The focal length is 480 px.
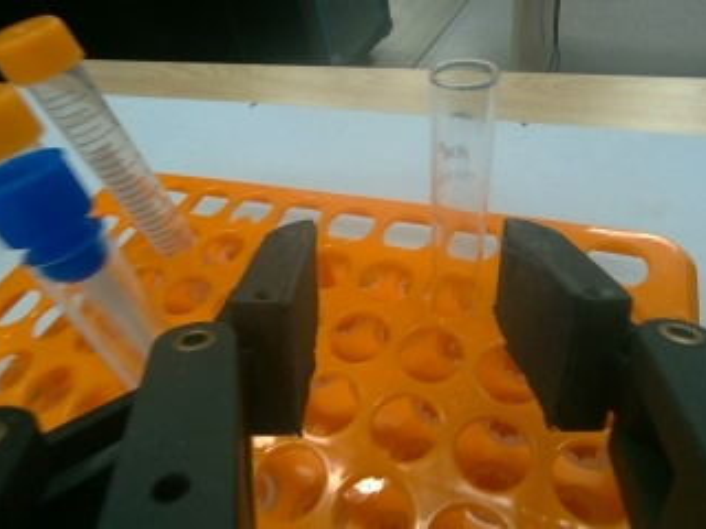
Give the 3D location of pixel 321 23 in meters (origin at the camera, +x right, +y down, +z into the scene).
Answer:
(-0.097, -0.744, 1.476)

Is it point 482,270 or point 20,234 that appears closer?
point 20,234

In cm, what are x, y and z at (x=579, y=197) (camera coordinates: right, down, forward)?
(11.2, -3.3, 23.1)

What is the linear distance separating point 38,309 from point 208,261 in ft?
0.213

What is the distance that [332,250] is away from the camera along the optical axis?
0.173 metres

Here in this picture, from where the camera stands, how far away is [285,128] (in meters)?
0.334

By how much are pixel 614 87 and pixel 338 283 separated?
284 millimetres

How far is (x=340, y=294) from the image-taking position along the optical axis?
0.516ft

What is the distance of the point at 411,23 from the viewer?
6.865 feet

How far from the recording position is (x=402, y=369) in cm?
13.4

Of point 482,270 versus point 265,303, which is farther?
point 482,270

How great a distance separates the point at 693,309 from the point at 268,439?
0.403 ft

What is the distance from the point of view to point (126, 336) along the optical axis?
0.099m

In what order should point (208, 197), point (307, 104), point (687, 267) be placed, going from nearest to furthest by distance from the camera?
1. point (687, 267)
2. point (208, 197)
3. point (307, 104)

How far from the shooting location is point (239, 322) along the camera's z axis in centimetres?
7.6

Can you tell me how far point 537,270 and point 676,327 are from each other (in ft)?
0.076

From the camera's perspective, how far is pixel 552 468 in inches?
4.29

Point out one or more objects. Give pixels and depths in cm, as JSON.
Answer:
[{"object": "orange rack", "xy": [669, 270], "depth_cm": 13.8}]
